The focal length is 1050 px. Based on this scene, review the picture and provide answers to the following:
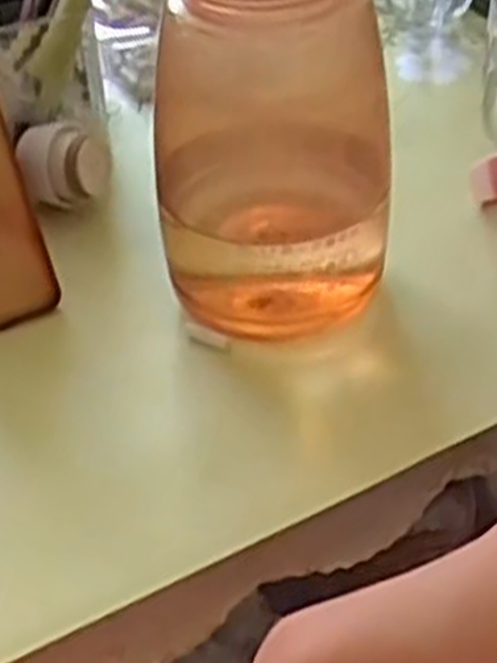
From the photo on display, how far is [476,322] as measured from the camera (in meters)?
0.614

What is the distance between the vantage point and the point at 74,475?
55.0 centimetres

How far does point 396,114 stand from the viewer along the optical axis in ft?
2.571

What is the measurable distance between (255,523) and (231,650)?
0.212 meters

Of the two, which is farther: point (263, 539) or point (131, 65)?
point (131, 65)

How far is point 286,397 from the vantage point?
1.888ft

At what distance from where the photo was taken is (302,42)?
51.4 centimetres

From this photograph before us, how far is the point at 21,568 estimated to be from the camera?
50.4 cm

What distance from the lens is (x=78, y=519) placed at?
1.731ft

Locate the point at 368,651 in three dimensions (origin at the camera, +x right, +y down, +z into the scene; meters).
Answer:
(0.031, 0.084, 0.268)

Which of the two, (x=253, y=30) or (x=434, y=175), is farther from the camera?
(x=434, y=175)

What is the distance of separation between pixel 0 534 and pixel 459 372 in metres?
0.260

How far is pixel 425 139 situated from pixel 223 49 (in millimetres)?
294

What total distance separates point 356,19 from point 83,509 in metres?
0.272

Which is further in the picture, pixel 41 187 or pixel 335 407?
pixel 41 187

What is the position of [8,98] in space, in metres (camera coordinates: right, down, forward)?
(-0.158, -0.152, 0.717)

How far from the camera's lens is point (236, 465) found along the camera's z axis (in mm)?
538

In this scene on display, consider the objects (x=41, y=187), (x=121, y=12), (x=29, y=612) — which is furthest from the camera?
(x=121, y=12)

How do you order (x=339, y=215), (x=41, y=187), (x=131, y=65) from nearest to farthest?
(x=339, y=215) < (x=41, y=187) < (x=131, y=65)

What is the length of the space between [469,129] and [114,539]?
1.417ft

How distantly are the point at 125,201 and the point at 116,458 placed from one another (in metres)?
0.218

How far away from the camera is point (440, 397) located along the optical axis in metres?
0.567

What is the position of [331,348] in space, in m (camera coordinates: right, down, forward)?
(0.046, 0.010, 0.591)
